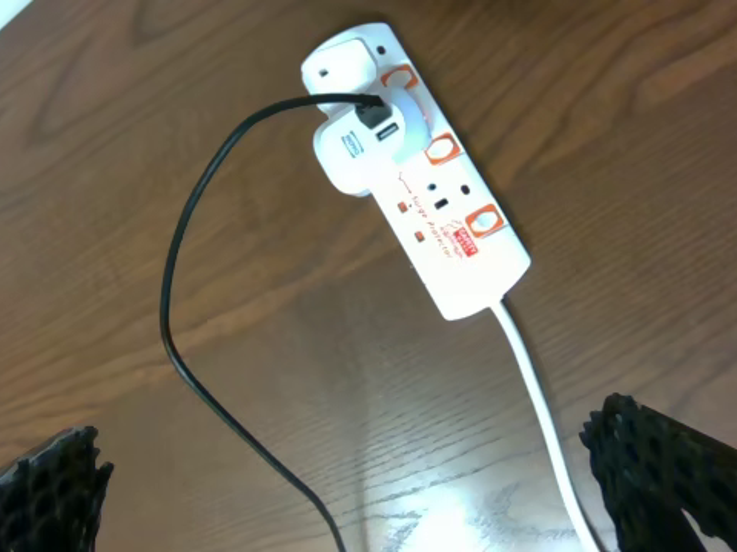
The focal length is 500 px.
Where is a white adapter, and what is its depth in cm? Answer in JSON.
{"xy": [389, 151], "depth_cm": 29.4}
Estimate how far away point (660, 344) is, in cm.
30.9
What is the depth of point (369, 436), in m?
0.36
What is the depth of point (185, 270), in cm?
40.3
